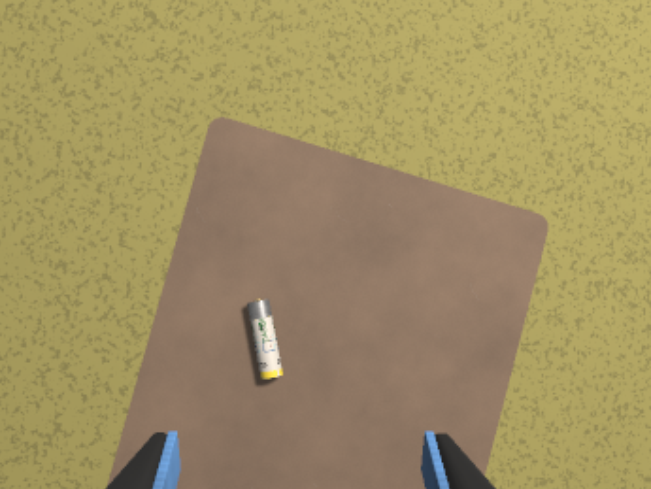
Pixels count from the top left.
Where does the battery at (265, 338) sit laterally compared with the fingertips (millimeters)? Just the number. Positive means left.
+23
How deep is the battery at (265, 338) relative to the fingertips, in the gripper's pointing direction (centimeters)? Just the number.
26.5
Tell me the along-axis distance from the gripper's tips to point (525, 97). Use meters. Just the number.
0.374
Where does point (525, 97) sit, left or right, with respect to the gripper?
right
